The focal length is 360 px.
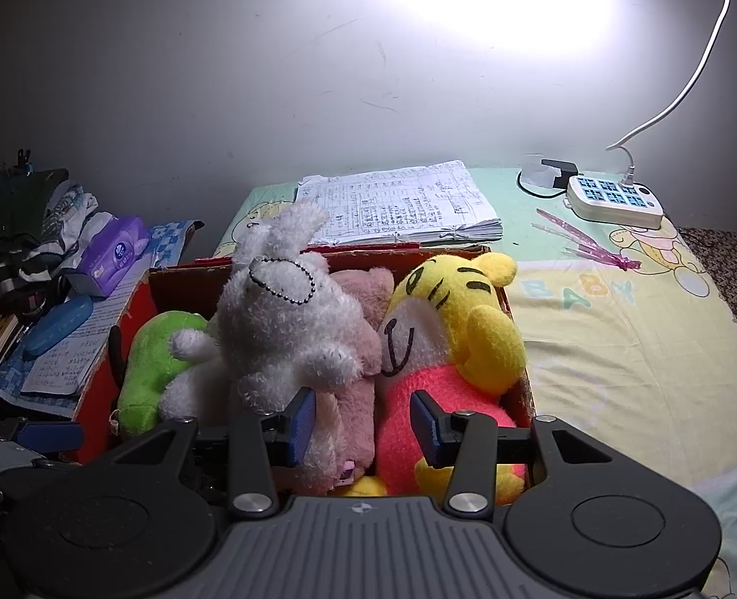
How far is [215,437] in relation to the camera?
8.0cm

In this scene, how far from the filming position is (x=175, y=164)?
62.3 centimetres

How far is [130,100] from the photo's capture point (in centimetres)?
51.7

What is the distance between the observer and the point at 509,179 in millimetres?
589

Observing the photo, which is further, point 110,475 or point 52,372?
point 52,372

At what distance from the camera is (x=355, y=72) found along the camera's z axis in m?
0.515

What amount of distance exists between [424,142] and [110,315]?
588 millimetres

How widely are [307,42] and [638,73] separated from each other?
0.597 metres

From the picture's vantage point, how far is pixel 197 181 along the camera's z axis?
65.2 cm

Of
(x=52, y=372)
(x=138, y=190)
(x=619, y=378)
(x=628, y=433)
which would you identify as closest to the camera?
(x=628, y=433)

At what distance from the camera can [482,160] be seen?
614 mm

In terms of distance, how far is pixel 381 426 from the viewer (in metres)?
0.204

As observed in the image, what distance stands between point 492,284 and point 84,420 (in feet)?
0.947

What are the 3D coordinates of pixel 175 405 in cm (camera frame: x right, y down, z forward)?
(-11.1, 6.0, 18.5)

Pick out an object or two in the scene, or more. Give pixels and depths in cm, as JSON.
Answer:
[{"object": "white rabbit plush", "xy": [283, 325], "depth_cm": 16.8}]

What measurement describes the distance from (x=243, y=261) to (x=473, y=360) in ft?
0.444

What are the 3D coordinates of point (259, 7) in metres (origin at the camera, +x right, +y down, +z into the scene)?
(-0.168, -0.461, 0.427)

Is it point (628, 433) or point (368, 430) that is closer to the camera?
point (368, 430)
